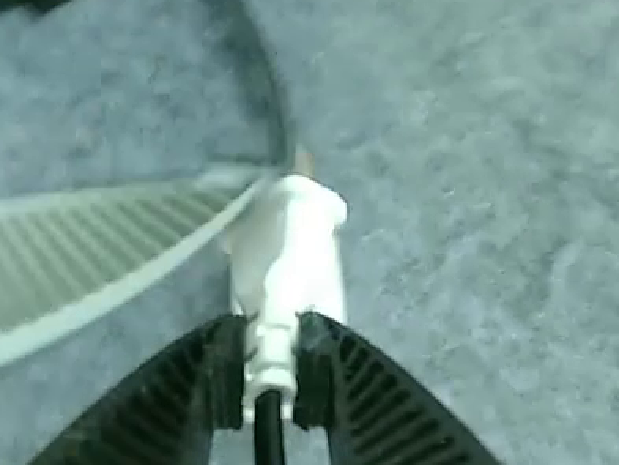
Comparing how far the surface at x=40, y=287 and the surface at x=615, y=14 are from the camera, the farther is the surface at x=615, y=14.
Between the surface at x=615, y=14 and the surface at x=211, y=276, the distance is 5.8 in.
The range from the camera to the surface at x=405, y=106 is 8.5 in.
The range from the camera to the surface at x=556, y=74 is 8.5 in.
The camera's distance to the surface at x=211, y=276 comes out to 8.3 in.
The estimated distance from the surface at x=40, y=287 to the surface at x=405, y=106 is 5.6 in.
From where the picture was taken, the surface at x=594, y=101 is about 8.5 in away.
